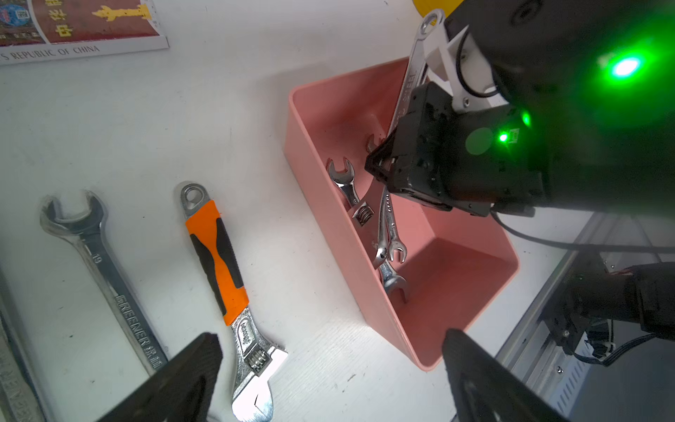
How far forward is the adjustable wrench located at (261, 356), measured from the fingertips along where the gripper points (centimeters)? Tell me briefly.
6.6 cm in the pointing direction.
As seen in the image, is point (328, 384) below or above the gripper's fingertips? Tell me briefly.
In the image, point (328, 384) is below the gripper's fingertips.
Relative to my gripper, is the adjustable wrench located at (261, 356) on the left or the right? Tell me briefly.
Going by the photo, left.
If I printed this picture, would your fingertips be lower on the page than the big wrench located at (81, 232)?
Yes.
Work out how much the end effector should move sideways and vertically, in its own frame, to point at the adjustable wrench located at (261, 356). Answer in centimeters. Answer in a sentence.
Move 6.3 cm to the left and 11.2 cm down.
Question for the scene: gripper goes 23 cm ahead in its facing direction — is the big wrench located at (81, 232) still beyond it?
no
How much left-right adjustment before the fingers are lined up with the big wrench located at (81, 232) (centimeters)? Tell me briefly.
Maybe 19.7 cm to the left.
